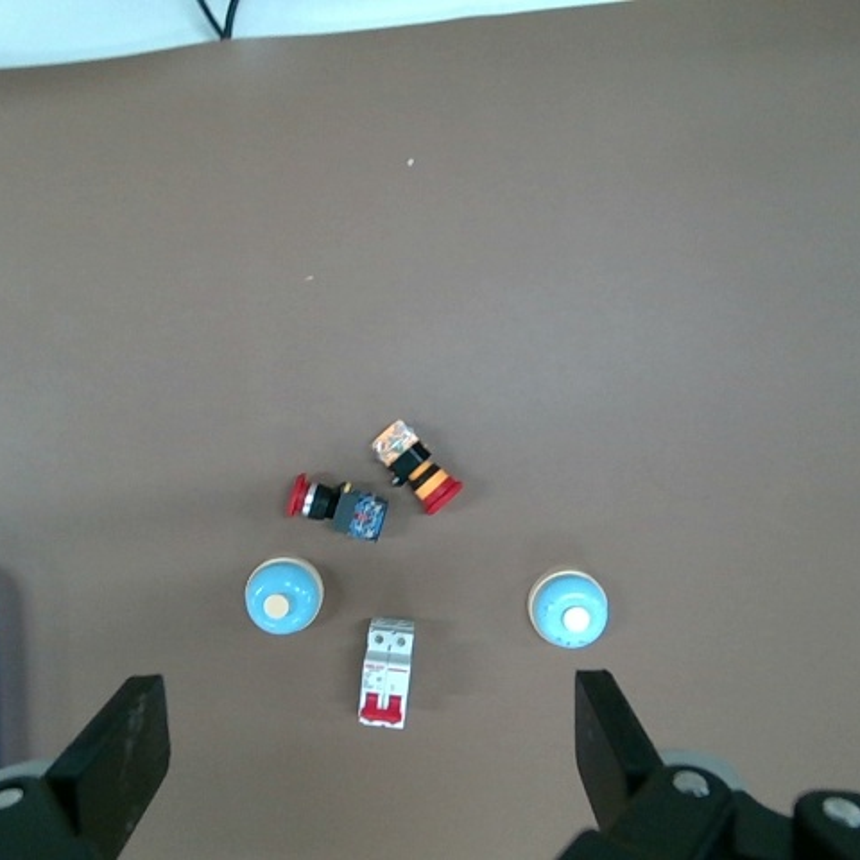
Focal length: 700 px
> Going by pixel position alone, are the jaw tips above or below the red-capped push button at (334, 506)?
Below.
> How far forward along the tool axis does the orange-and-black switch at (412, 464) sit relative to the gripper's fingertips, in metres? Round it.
~0.39 metres.
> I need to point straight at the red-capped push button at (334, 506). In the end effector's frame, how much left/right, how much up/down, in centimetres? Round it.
Left 5 centimetres; down 5 centimetres.
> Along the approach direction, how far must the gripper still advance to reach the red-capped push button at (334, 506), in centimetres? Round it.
~39 centimetres.
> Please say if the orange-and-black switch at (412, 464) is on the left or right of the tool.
Right.
